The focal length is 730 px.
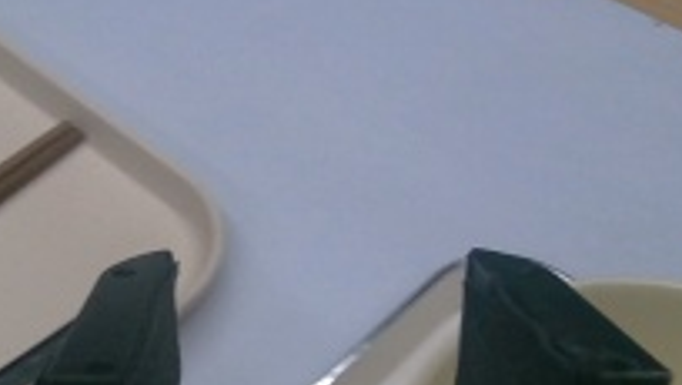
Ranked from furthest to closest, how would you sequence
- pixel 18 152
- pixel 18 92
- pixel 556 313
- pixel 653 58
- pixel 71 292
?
1. pixel 653 58
2. pixel 18 92
3. pixel 18 152
4. pixel 71 292
5. pixel 556 313

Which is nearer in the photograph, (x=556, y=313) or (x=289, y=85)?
(x=556, y=313)

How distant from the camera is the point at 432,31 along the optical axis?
0.331m

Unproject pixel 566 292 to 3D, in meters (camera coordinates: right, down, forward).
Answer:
(0.026, 0.012, 0.088)

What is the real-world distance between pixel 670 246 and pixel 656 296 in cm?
11.5

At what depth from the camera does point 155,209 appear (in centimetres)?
23.7

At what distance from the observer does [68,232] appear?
0.740 feet

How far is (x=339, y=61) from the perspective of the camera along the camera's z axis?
308 millimetres

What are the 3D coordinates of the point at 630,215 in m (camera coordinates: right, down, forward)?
(0.102, 0.009, 0.274)

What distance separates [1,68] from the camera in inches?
10.40

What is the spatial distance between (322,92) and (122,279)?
212 mm

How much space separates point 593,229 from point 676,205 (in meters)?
0.038

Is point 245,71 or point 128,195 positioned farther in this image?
point 245,71

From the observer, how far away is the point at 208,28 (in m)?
0.310

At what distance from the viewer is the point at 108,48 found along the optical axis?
292mm

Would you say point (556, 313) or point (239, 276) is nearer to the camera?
point (556, 313)

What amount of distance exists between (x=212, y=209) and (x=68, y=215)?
49 mm

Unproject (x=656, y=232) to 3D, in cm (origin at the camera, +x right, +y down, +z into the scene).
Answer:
(11.1, 1.5, 27.1)

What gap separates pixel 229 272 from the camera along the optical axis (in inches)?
9.01

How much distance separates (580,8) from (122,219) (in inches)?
9.41

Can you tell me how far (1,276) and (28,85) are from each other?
8.1 centimetres

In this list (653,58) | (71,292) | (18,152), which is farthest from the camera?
(653,58)

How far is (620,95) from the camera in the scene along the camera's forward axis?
0.321 meters
